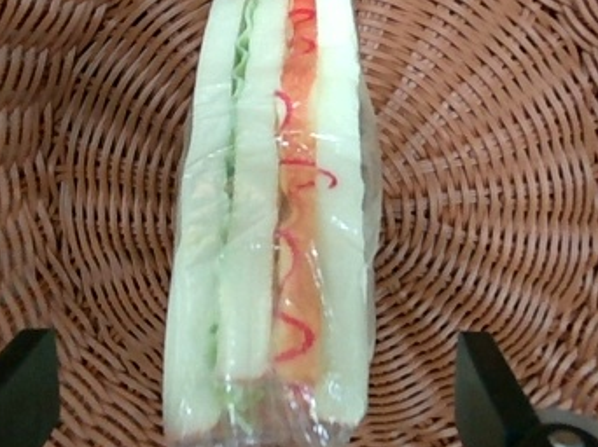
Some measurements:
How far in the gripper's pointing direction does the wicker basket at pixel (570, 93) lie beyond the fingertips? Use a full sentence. Counting only the direction the gripper points, the wicker basket is ahead of the jaw tips by 10 cm.
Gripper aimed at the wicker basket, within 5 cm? no
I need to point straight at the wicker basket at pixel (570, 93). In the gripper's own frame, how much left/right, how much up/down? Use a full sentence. In the gripper's frame, pointing the fingers straight at the wicker basket at pixel (570, 93) calls for a shift of 11 cm right and 5 cm up.
